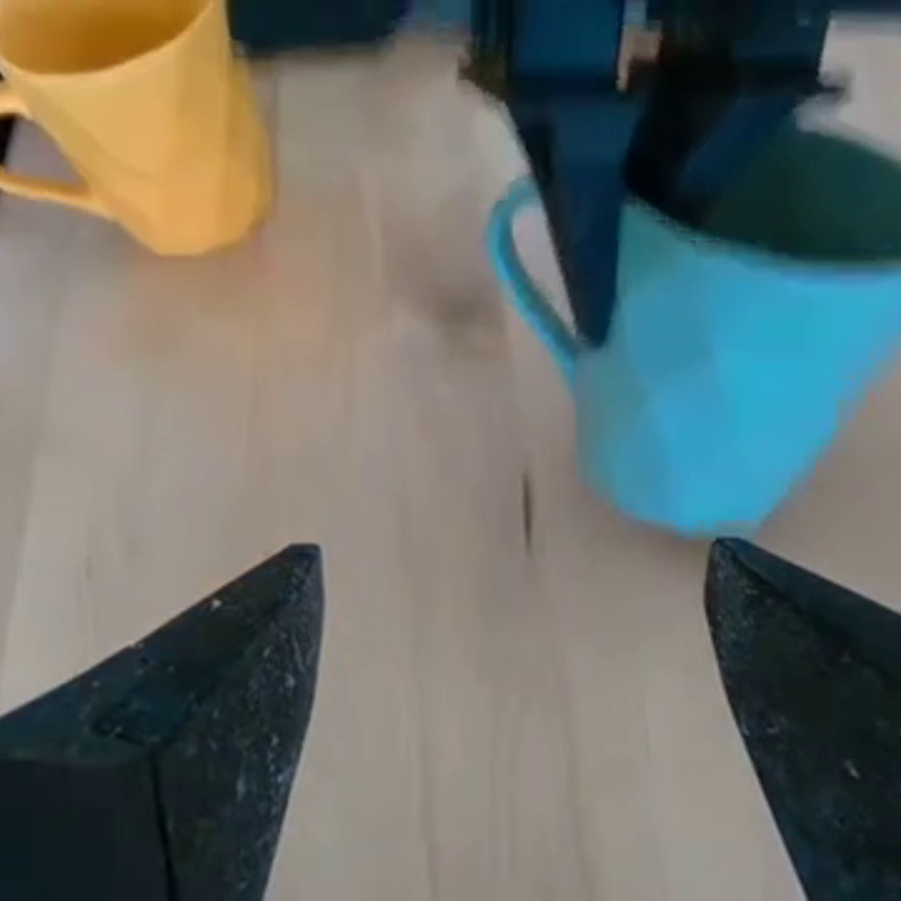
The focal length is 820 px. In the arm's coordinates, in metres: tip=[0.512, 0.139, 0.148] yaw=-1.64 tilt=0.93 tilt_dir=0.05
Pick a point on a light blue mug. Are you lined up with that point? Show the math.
Light blue mug: pixel (772, 299)
Where the gripper would land if it went straight down: (554, 789)
Offset right in the picture ≈ 0.058 m
Offset up in the picture ≈ 0.084 m
Picture right, in the arm's axes = (cos(yaw), sin(yaw)) = (cos(-1.64), sin(-1.64)) = (-0.069, -0.998)
Picture up, in the arm's axes = (-sin(yaw), cos(yaw)) = (0.998, -0.069)
Move = offset right × picture right + offset up × picture up = 0.058 × (-0.069, -0.998) + 0.084 × (0.998, -0.069) = (0.080, -0.064) m
Target = tip + move = (0.512, 0.139) + (0.080, -0.064) = (0.592, 0.075) m
Distance to move = √(0.080² + (-0.064)²) = 0.102 m
Lined up (within 0.02 m)? 0.102 ≥ 0.02, so no
